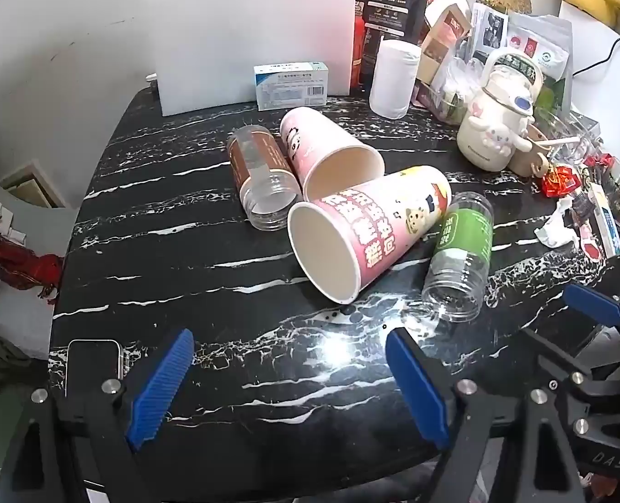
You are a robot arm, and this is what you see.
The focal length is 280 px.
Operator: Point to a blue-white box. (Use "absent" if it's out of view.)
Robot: [292, 86]
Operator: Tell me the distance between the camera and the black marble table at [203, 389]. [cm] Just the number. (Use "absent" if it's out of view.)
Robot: 20.1
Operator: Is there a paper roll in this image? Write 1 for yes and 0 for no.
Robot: 1
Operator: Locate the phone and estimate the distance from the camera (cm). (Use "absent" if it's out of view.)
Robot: [93, 367], 18.9 cm
